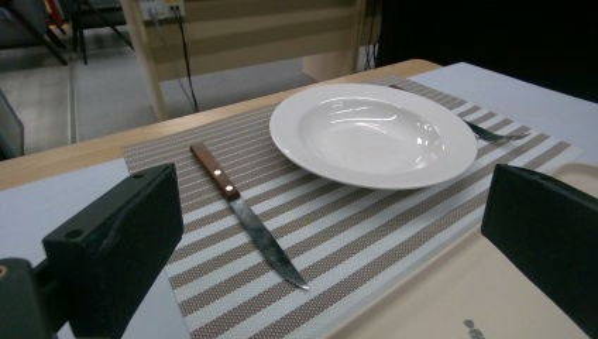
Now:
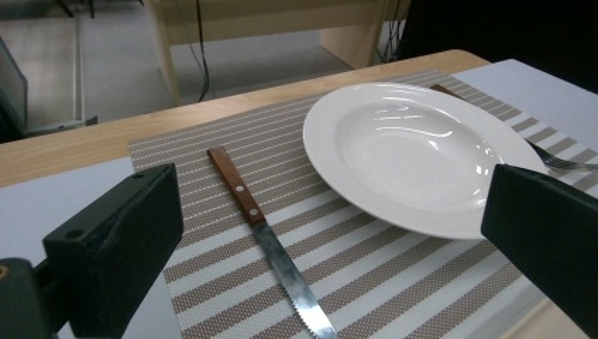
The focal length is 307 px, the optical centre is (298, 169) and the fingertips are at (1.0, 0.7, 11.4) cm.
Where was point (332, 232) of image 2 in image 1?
[298, 200]
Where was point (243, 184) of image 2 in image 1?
[220, 169]
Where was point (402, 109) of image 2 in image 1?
[353, 103]
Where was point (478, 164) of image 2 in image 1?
[419, 137]
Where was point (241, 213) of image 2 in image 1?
[219, 192]
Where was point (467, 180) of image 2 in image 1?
[411, 150]
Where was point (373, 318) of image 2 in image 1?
[330, 259]
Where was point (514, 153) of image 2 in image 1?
[450, 128]
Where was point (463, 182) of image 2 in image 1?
[407, 153]
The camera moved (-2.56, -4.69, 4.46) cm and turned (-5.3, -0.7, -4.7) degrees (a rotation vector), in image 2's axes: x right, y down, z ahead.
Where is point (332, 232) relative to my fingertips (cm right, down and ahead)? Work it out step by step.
In image 1: (298, 200)
Lens distortion: small
Without the rotation = (298, 200) rotated by (5.3, 0.7, 4.7) degrees = (300, 172)
Parallax in y = 172 − 232 = -60 px
Pixels from centre = 172 − 169 = 3 px
Depth = (focal length × move down − pixels from centre × move ahead) / parallax = (307 × (-4.69) − 3 × 4.46) / (-60) = (-1439.83 − 13.38) / (-60) = -1453.21 / (-60) = 24.2 cm
Right of the camera = (x − centre x) × depth / focal length = (332 − 298) × 24.2 / 307 = 2.7 cm
Down from the camera = (y − centre y) × depth / focal length = (232 − 169) × 24.2 / 307 = 5.0 cm
From the fingertips = (right, down, depth) − fingertips = (2.7, 5.0, 24.2) − (1.0, 0.7, 11.4) = (1.7, 4.3, 12.8) cm
Between the fingers? no
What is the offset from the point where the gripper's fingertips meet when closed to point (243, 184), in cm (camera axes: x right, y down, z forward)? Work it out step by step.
In image 1: (220, 169)
Lens distortion: small
Without the rotation = (220, 169) rotated by (5.3, 0.7, 4.7) degrees = (225, 134)
Parallax in y = 134 − 184 = -50 px
Pixels from centre = 134 − 169 = -35 px
Depth = (focal length × move down − pixels from centre × move ahead) / parallax = (307 × (-4.69) − (-35) × 4.46) / (-50) = (-1439.83 − (-156.1)) / (-50) = -1283.73 / (-50) = 25.7 cm
Right of the camera = (x − centre x) × depth / focal length = (243 − 298) × 25.7 / 307 = -4.6 cm
Down from the camera = (y − centre y) × depth / focal length = (184 − 169) × 25.7 / 307 = 1.3 cm
From the fingertips = (right, down, depth) − fingertips = (-4.6, 1.3, 25.7) − (1.0, 0.7, 11.4) = (-5.6, 0.6, 14.3) cm
Between the fingers? no
